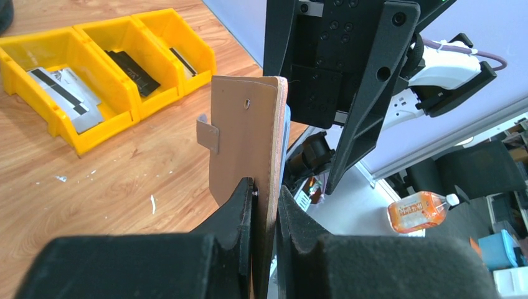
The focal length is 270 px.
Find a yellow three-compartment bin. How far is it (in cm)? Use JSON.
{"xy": [57, 49], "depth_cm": 44.6}
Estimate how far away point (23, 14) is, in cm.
48.3
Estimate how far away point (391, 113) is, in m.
0.524
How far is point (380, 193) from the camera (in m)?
0.936
